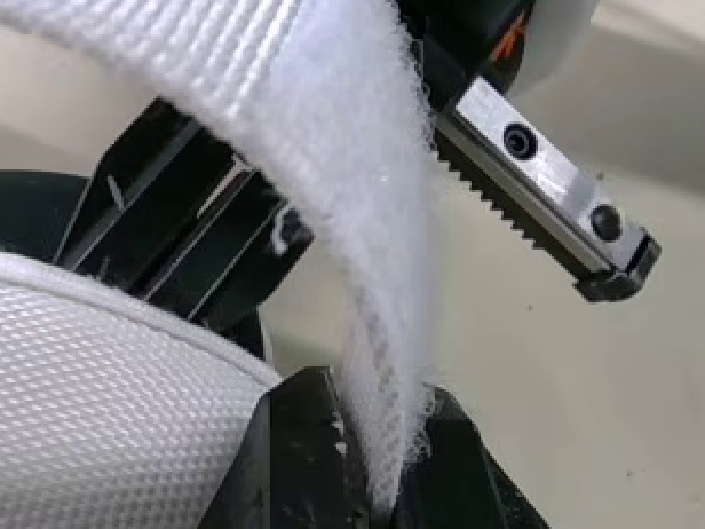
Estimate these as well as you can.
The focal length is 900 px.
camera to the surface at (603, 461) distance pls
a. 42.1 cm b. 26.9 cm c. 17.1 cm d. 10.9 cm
c
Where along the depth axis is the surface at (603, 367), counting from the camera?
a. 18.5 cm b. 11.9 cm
a
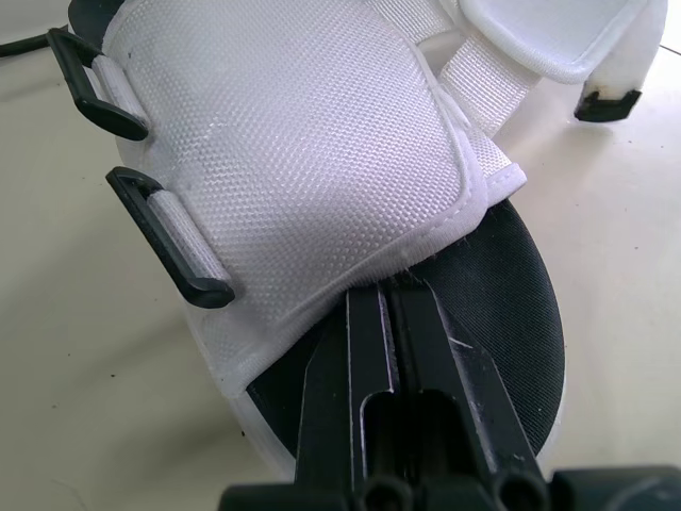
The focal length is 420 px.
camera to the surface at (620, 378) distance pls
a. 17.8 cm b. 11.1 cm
b
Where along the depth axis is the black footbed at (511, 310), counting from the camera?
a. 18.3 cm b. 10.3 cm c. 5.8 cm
b
